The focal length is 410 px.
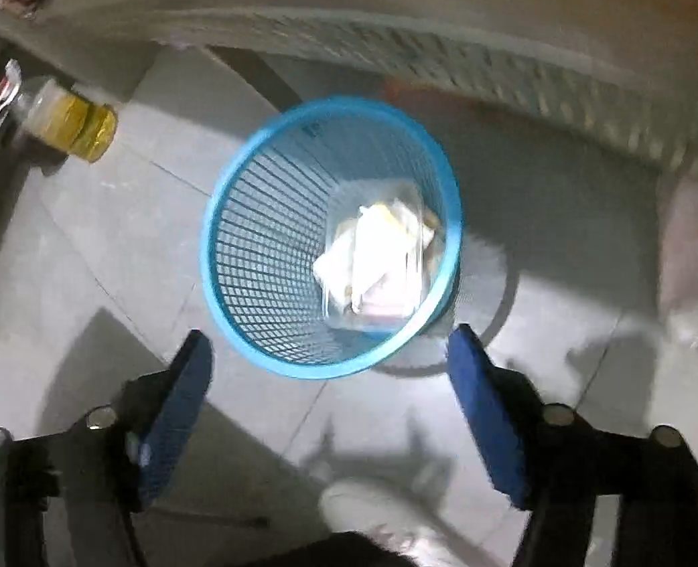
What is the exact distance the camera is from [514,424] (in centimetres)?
8.3

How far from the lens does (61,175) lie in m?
1.00

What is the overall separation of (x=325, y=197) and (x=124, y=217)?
1.851ft

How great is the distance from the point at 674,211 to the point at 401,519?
0.45 m

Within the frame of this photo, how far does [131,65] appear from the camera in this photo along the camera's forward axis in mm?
863

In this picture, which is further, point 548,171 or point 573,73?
point 548,171

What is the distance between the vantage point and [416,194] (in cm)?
45.2

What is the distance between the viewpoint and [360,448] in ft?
1.71

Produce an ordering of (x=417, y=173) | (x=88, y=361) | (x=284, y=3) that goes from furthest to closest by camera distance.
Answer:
(x=88, y=361) > (x=417, y=173) > (x=284, y=3)

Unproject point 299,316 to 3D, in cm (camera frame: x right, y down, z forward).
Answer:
(-5.7, 3.8, 47.6)

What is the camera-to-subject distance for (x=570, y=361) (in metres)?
0.43

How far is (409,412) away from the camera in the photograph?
504 mm

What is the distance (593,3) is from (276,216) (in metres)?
0.39

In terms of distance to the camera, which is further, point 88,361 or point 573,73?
point 88,361

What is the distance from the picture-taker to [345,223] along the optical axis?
0.51 meters

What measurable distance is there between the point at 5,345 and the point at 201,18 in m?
1.34

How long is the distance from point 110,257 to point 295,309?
0.57 metres

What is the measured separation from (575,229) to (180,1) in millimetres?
488

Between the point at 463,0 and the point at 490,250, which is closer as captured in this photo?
the point at 463,0

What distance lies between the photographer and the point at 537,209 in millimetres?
472

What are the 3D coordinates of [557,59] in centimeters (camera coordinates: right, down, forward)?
(9.1, -9.1, 14.0)

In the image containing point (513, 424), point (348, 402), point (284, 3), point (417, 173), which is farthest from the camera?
point (348, 402)

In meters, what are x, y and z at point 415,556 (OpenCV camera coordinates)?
(0.077, 0.307, 0.384)
